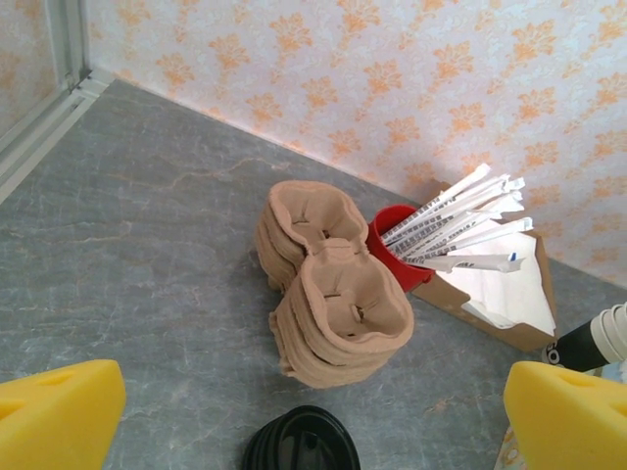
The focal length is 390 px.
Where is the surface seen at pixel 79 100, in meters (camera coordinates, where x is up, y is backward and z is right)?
(0.192, -0.539, -0.323)

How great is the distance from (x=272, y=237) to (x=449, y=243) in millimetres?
206

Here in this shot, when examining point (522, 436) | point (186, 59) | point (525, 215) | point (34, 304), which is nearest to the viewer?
point (522, 436)

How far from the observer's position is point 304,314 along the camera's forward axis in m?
0.339

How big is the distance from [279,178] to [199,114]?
0.164 m

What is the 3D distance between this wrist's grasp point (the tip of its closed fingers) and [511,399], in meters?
0.048

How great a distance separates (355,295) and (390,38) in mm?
345

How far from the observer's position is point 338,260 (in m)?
0.380

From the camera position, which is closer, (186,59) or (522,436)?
(522,436)

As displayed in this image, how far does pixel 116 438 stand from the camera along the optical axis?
330mm

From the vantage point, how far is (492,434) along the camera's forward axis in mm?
472

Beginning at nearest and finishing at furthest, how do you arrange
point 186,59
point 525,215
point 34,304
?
point 34,304, point 186,59, point 525,215

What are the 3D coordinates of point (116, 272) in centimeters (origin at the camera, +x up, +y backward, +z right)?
(-3.9, -41.0, -20.6)

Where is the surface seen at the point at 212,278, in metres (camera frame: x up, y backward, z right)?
(-0.050, -0.449, -0.113)

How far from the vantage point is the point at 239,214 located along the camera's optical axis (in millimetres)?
517

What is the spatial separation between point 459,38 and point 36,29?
21.59 inches

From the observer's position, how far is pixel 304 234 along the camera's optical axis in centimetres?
44.2

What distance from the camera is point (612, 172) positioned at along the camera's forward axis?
2.022ft

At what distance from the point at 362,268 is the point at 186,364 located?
20.3 centimetres

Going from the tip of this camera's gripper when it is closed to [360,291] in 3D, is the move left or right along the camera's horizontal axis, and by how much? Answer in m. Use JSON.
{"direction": "right", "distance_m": 0.053}

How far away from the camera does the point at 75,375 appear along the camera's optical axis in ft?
0.263

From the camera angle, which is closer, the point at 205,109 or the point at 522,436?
the point at 522,436

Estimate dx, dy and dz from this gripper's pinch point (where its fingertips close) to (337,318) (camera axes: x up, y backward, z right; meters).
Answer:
(-0.048, -0.291, 0.027)

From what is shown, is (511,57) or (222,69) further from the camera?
(222,69)

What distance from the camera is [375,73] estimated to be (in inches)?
21.53

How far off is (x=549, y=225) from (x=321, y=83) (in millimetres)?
503

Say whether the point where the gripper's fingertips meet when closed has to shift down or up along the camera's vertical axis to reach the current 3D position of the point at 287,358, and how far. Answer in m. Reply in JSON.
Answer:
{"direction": "down", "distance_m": 0.084}
